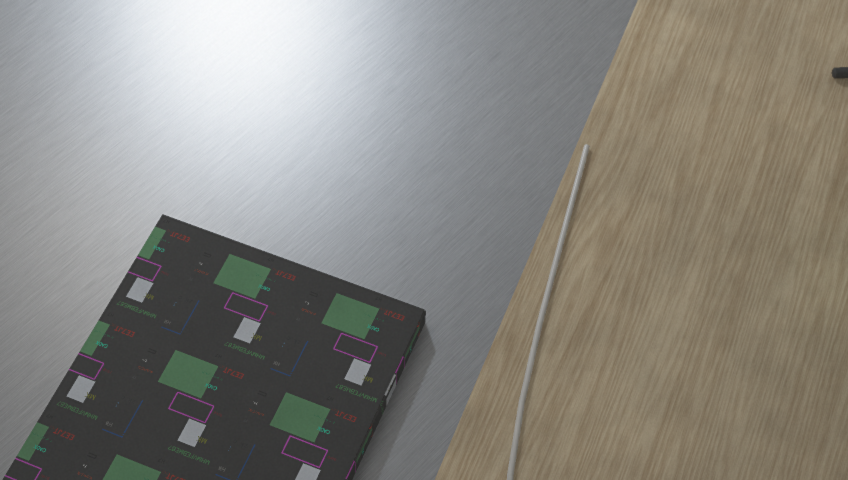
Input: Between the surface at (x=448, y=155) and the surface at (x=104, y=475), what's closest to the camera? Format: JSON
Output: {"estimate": "surface at (x=104, y=475)"}
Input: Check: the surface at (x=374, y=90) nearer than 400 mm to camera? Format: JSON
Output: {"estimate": false}
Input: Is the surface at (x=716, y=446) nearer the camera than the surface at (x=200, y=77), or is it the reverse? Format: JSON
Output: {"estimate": "surface at (x=716, y=446)"}
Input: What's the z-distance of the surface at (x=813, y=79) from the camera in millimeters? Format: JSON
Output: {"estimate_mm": 915}
